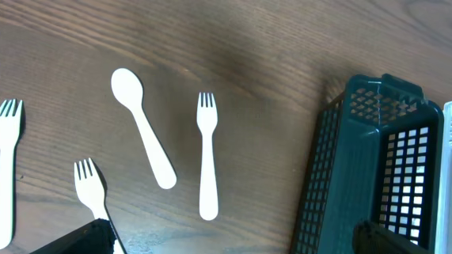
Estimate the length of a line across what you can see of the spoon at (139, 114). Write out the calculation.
True size ≈ 16.0 cm
Endpoints: (117, 69), (174, 184)
Size in the image = √((174 - 117)² + (184 - 69)²) = 128 px
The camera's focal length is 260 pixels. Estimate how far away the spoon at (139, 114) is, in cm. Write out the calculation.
Depth = focal length × true size / size in the image = 260 × 16.0 / 128 = 32.5 cm
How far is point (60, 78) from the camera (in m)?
0.304
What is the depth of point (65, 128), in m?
0.295
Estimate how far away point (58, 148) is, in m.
0.290
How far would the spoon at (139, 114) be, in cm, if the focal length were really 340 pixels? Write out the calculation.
Depth = focal length × true size / size in the image = 340 × 16.0 / 128 = 42.5 cm
